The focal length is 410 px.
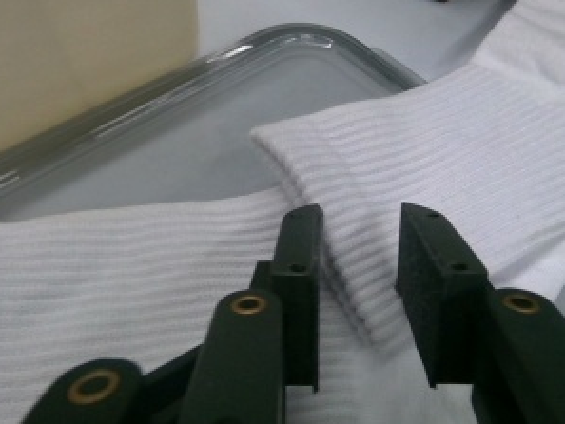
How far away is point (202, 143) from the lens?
0.491ft

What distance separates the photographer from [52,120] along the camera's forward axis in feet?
0.472

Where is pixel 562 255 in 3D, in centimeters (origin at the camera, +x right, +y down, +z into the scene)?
(8.0, 1.2, 11.0)

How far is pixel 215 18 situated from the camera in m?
0.186

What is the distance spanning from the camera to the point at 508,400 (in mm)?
58

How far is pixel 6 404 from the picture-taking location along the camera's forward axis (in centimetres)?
8.4

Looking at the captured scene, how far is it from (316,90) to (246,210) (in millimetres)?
75

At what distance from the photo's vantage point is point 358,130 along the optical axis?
0.389 feet

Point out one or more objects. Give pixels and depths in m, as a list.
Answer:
- ribbed cuff (486, 151): 0.124 m

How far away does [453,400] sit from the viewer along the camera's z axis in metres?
0.088

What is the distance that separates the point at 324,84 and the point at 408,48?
0.159 ft

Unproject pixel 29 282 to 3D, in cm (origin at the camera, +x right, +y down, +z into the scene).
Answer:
(-5.4, 1.5, 9.4)

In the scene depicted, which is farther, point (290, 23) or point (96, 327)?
point (290, 23)

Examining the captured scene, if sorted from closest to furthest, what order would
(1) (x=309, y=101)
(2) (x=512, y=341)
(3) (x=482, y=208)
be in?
(2) (x=512, y=341), (3) (x=482, y=208), (1) (x=309, y=101)

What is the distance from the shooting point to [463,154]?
0.403 ft

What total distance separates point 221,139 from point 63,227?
6.1cm

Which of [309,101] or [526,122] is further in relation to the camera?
[309,101]

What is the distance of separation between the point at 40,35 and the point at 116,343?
8.9 centimetres
